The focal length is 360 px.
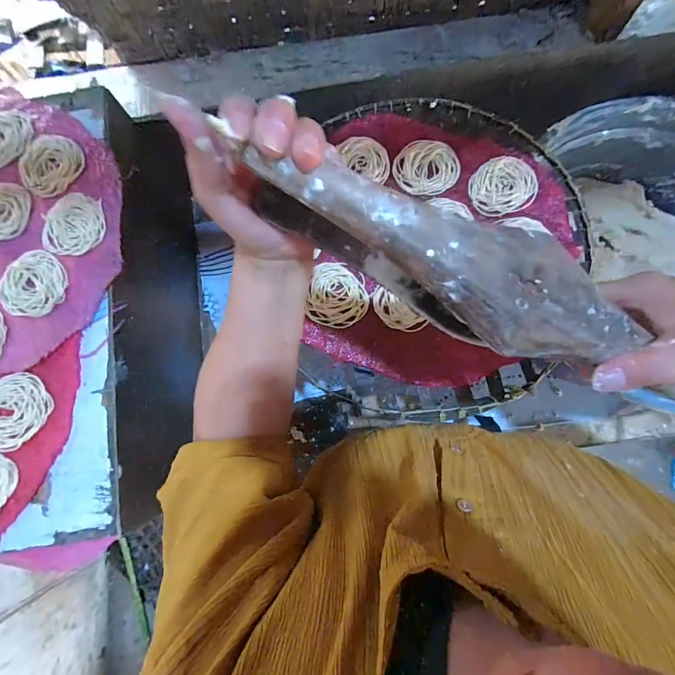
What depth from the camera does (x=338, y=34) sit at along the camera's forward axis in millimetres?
617

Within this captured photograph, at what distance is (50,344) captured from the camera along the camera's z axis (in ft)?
1.235

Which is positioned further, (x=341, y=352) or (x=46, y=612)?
(x=46, y=612)

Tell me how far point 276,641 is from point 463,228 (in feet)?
0.743

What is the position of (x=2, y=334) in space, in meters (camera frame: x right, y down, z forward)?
(-0.349, -0.003, 0.372)

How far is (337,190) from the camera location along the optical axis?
17.7 cm

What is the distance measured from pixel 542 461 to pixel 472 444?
5.6 cm

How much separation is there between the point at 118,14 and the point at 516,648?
85.4 centimetres

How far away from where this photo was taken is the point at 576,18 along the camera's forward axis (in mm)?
586

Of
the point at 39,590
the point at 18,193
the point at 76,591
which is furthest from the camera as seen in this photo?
the point at 76,591

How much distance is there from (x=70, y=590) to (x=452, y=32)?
171.9 centimetres

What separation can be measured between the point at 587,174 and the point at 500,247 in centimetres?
55.7

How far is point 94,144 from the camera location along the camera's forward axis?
0.423m

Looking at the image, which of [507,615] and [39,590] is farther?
[39,590]

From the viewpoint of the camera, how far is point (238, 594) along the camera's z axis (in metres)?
0.191

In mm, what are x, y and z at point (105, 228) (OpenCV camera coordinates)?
(-262, -124, 404)

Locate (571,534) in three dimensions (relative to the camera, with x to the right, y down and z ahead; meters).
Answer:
(0.148, 0.125, 0.226)

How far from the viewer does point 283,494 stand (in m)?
0.247

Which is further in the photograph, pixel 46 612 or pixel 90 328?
pixel 46 612

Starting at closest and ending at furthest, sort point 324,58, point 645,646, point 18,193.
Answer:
point 645,646 → point 18,193 → point 324,58

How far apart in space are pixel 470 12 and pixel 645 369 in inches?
27.42

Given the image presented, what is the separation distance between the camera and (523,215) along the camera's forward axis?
16.35 inches

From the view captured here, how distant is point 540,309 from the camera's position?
19.3 cm
